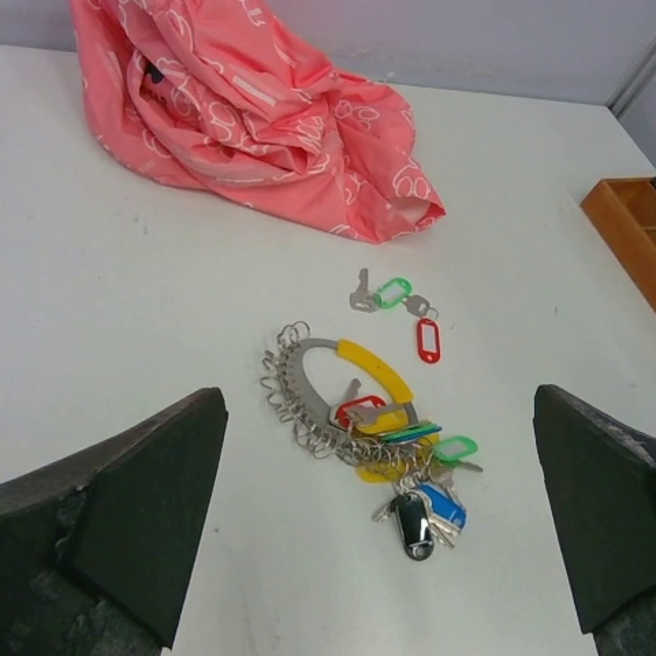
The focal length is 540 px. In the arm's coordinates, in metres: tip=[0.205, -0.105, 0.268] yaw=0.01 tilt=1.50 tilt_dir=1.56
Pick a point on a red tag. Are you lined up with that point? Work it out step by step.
Red tag: pixel (427, 328)
Where the gripper would land if lowered straight down: (257, 574)
Gap right in the picture ≈ 0.130 m
Gap up in the picture ≈ 0.222 m
Picture right, in the arm's axes = (cos(yaw), sin(yaw)) = (cos(0.01), sin(0.01)) = (1.000, 0.010)
Picture up, in the arm's axes = (-sin(yaw), cos(yaw)) = (-0.010, 1.000)
Move = gap right × picture right + gap up × picture up = 0.130 × (1.000, 0.010) + 0.222 × (-0.010, 1.000) = (0.128, 0.223) m
Goal = tip + move = (0.205, -0.105) + (0.128, 0.223) = (0.333, 0.118) m
Length of the move = √(0.128² + 0.223²) = 0.257 m
Lined up (within 0.02 m)? 0.257 ≥ 0.02, so no
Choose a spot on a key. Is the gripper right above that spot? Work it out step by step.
Key: pixel (364, 301)
Where the gripper would land if lowered straight down: (257, 574)
Gap right in the picture ≈ 0.068 m
Gap up in the picture ≈ 0.240 m
Picture right, in the arm's axes = (cos(yaw), sin(yaw)) = (cos(0.01), sin(0.01)) = (1.000, 0.010)
Picture up, in the arm's axes = (-sin(yaw), cos(yaw)) = (-0.010, 1.000)
Move = gap right × picture right + gap up × picture up = 0.068 × (1.000, 0.010) + 0.240 × (-0.010, 1.000) = (0.066, 0.241) m
Goal = tip + move = (0.205, -0.105) + (0.066, 0.241) = (0.271, 0.136) m
Length of the move = √(0.066² + 0.241²) = 0.250 m
Lined up (within 0.02 m)? 0.250 ≥ 0.02, so no
